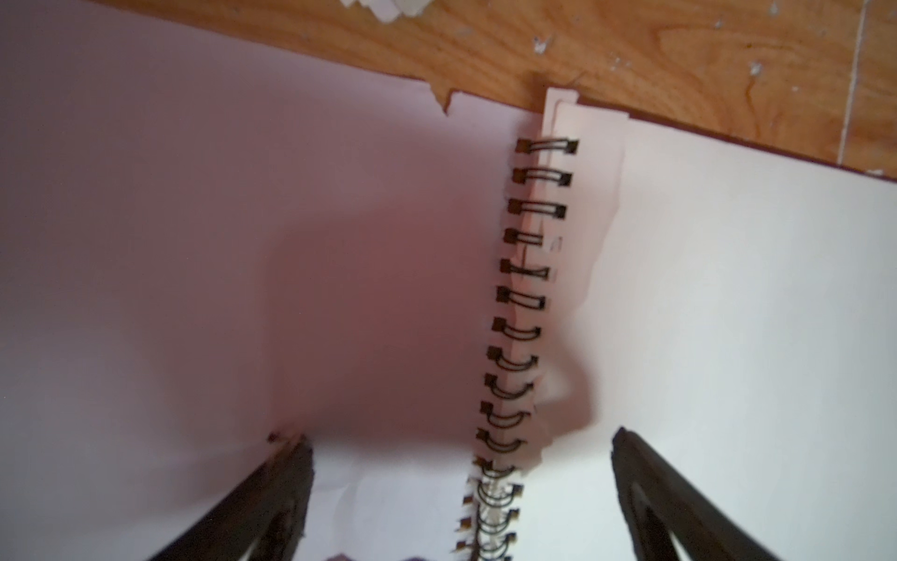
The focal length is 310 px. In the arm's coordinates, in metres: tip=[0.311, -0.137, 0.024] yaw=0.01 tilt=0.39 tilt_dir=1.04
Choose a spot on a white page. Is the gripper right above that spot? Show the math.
White page: pixel (195, 219)
Going straight down, the gripper lands at: (447, 435)
Error right in the picture ≈ -0.066 m
Error up in the picture ≈ 0.065 m
Picture right, in the arm's axes = (cos(yaw), sin(yaw)) = (cos(0.01), sin(0.01)) = (1.000, 0.010)
Picture up, in the arm's axes = (-sin(yaw), cos(yaw)) = (-0.010, 1.000)
Move = error right × picture right + error up × picture up = -0.066 × (1.000, 0.010) + 0.065 × (-0.010, 1.000) = (-0.067, 0.064) m
Target = tip + move = (0.311, -0.137) + (-0.067, 0.064) = (0.244, -0.073) m
Distance to move = √((-0.067)² + 0.064²) = 0.093 m
Lined up (within 0.02 m)? 0.093 ≥ 0.02, so no
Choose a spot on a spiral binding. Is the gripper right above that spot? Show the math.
Spiral binding: pixel (527, 272)
Going straight down, the gripper lands at: (447, 435)
Error right in the picture ≈ 0.024 m
Error up in the picture ≈ 0.050 m
Picture right, in the arm's axes = (cos(yaw), sin(yaw)) = (cos(0.01), sin(0.01)) = (1.000, 0.010)
Picture up, in the arm's axes = (-sin(yaw), cos(yaw)) = (-0.010, 1.000)
Move = error right × picture right + error up × picture up = 0.024 × (1.000, 0.010) + 0.050 × (-0.010, 1.000) = (0.024, 0.050) m
Target = tip + move = (0.311, -0.137) + (0.024, 0.050) = (0.335, -0.087) m
Distance to move = √(0.024² + 0.050²) = 0.055 m
Lined up (within 0.02 m)? 0.055 ≥ 0.02, so no
